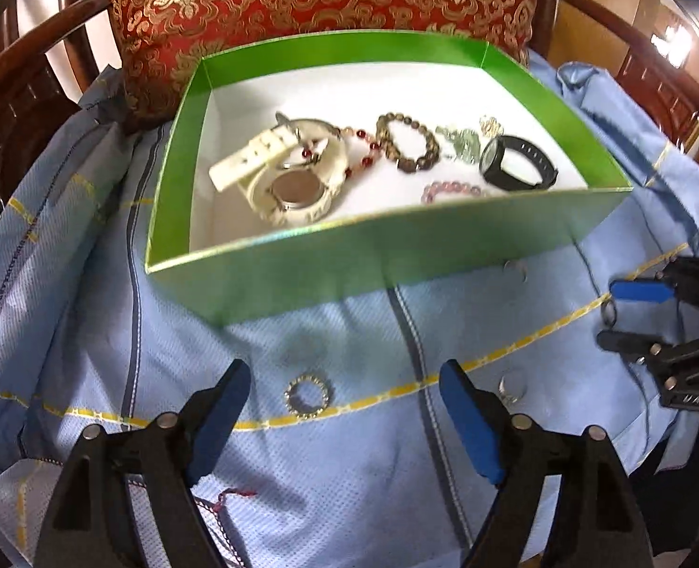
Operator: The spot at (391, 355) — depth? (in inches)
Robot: 6 inches
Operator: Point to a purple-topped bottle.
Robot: no purple-topped bottle in this image
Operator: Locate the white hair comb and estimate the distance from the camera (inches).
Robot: no white hair comb in this image
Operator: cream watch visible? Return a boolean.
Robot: true
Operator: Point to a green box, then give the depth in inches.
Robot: (381, 264), 5 inches
